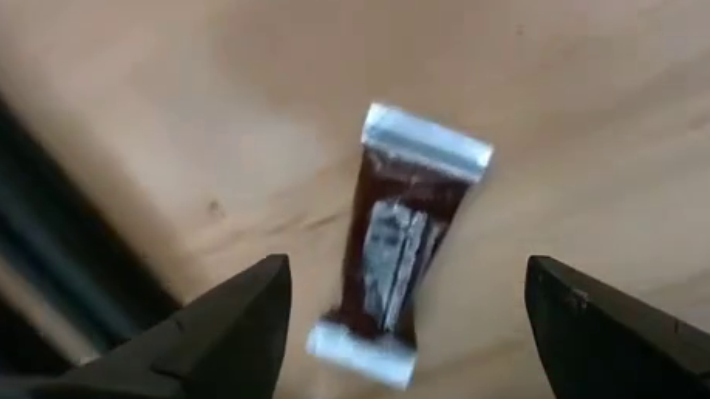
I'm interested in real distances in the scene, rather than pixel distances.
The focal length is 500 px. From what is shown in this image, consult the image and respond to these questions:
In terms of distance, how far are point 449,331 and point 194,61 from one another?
0.345 ft

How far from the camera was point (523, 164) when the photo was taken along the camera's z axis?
12.5 cm

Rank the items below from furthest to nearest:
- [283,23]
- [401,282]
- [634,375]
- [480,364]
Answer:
[480,364], [401,282], [283,23], [634,375]

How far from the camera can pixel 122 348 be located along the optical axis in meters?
0.067

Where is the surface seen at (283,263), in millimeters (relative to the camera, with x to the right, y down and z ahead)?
(-14, 13, 101)

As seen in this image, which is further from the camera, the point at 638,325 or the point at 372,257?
the point at 372,257

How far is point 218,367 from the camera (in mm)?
67

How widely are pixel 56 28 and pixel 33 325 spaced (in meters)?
0.094

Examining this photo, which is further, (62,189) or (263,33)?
(62,189)

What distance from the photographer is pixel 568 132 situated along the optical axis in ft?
0.393

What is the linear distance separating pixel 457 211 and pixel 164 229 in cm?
8.3

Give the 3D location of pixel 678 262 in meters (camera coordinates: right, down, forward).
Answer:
(0.088, 0.017, 0.134)

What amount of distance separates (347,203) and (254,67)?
42 millimetres

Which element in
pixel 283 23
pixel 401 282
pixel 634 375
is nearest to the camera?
pixel 634 375

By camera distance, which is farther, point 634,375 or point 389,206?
point 389,206

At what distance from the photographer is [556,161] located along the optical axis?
12.3 centimetres

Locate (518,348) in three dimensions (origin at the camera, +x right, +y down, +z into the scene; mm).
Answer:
(51, 46, 154)

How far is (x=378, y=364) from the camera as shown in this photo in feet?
0.479

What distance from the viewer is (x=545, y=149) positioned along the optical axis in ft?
0.401

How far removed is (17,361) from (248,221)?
9.1 cm

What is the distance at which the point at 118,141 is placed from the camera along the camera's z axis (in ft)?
0.440

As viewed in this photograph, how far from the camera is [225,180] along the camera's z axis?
0.447ft

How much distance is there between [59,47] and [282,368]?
0.376 feet
